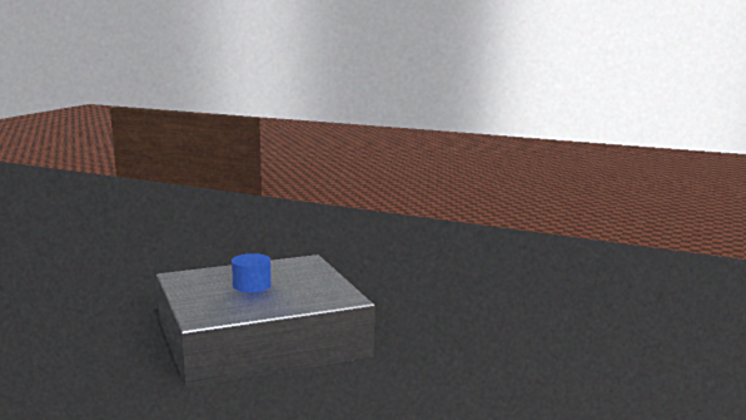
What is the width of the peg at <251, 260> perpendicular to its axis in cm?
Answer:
1.6
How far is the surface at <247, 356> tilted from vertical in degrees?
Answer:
0
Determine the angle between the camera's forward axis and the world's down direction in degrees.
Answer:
75
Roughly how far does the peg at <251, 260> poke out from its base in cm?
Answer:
1.1
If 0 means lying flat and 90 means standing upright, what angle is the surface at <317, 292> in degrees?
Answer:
0
